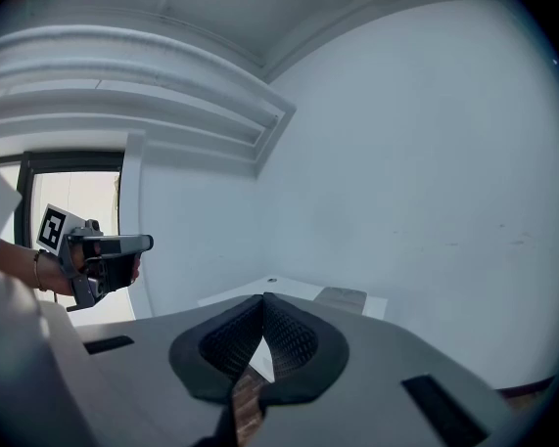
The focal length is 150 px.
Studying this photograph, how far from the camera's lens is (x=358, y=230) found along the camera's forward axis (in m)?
0.76

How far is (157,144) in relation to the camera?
2.367ft

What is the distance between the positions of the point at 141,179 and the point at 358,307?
126.5 cm

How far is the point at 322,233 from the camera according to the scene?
90.5 centimetres

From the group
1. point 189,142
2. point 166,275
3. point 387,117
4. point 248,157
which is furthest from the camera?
point 248,157

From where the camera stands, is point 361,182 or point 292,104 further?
point 292,104

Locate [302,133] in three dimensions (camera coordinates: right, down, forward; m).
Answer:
(0.167, -0.638, 0.952)

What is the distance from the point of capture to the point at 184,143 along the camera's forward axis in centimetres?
85.8

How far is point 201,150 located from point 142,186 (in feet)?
1.62

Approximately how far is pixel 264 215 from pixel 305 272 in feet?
1.86

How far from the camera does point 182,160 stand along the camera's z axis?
0.85m

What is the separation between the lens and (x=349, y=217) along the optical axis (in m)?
0.79

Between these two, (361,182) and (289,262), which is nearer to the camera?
(361,182)

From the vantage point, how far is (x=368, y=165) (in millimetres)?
697

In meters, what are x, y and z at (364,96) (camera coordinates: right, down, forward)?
(0.510, -0.733, 0.640)

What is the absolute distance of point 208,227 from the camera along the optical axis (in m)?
0.97

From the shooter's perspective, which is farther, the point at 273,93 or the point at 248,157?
the point at 248,157

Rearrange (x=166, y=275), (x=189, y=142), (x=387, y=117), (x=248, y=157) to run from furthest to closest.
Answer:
(x=248, y=157)
(x=189, y=142)
(x=166, y=275)
(x=387, y=117)

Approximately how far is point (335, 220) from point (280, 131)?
825 millimetres

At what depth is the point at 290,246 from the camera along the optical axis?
3.539 feet

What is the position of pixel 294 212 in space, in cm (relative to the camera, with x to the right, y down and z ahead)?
(10.4, -7.6, 104.2)

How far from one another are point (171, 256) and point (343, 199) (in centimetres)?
109.2

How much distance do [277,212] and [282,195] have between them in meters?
0.14
